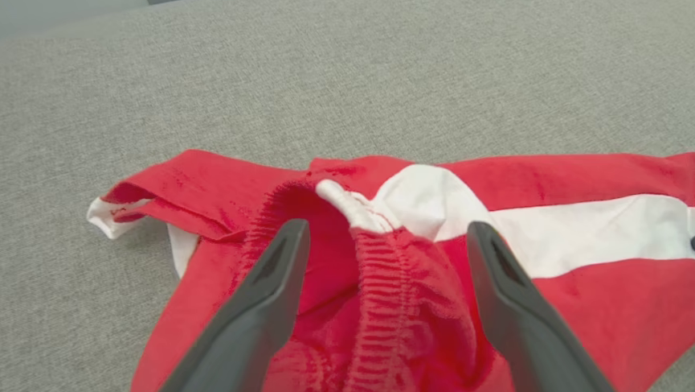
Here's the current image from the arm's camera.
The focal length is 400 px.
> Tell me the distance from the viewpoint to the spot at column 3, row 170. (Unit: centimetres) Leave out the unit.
21.4
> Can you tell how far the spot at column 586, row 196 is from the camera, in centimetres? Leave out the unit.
19.7
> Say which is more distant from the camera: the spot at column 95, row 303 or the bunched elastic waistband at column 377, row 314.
spot at column 95, row 303
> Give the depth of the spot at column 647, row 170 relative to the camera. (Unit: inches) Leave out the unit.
8.3
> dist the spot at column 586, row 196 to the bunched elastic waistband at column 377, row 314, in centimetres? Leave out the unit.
15.4
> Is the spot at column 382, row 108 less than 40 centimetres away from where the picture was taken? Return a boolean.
true
